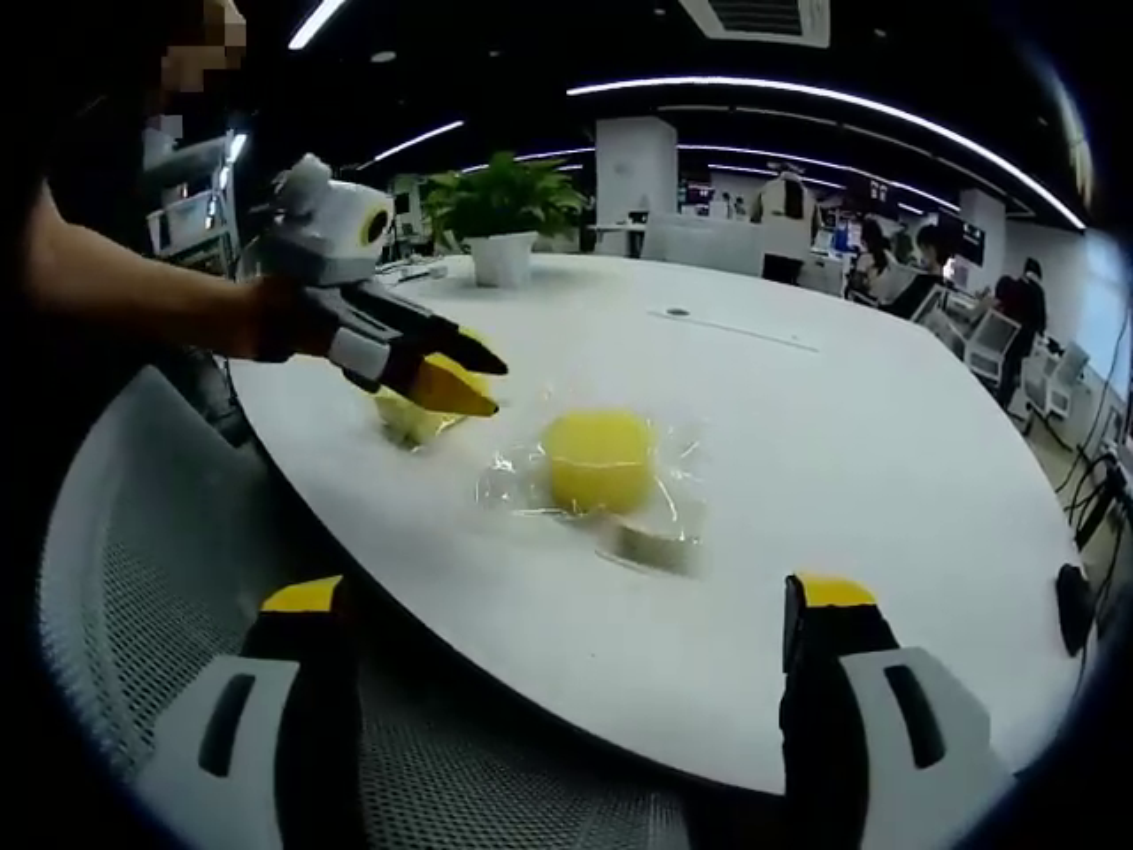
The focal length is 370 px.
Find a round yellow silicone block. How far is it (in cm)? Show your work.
Location: (601, 457)
Opposite edges: (546, 462), (652, 462)
Size in the image = 652 - 546 = 106 px
Physical size: about 6.7 cm
Depth = focal length * physical size / size in the image = 370 * 6.7 / 106 = 23.4 cm
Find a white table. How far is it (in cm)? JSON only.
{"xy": [850, 496], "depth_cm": 22.9}
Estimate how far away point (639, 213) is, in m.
4.353
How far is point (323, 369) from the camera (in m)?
0.484
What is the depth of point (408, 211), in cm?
484.9
